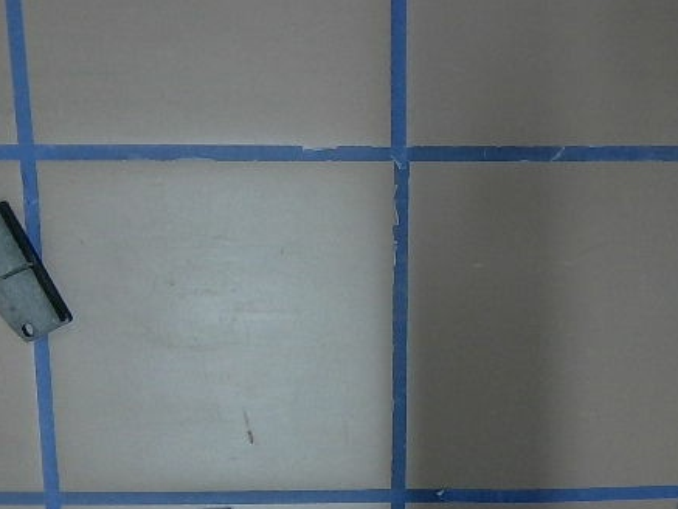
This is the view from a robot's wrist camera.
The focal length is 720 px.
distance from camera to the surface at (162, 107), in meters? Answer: 0.472 meters
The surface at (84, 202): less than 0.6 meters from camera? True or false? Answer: True
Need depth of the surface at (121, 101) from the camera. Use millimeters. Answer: 473 millimeters
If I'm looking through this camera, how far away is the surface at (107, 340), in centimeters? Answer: 49.8 centimeters
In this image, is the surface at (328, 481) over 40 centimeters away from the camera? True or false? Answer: True
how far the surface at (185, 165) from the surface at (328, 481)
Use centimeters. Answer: 23.8 centimeters
